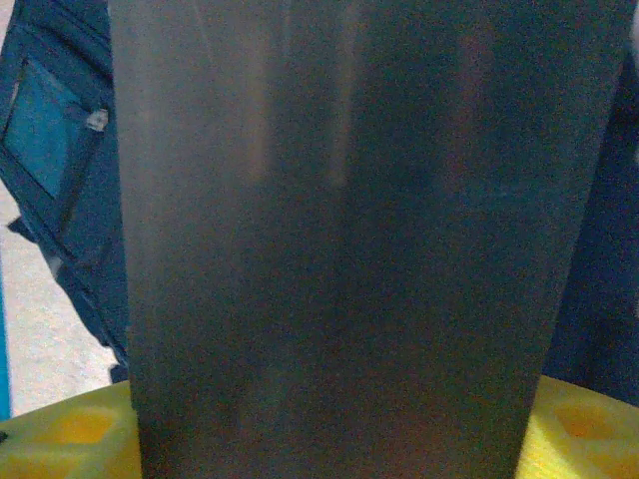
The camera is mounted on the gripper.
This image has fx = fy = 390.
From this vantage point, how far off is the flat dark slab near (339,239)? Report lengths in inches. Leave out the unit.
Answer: 2.3
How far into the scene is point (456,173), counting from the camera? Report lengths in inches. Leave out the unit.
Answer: 2.2
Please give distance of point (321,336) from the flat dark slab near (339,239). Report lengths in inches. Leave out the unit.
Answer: 0.6
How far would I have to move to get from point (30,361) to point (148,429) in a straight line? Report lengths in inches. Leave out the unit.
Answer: 22.4
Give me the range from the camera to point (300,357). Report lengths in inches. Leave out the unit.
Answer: 2.5
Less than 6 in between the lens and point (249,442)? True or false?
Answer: True
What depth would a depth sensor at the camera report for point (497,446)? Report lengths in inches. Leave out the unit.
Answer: 2.6
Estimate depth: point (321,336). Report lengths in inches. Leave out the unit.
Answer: 2.5
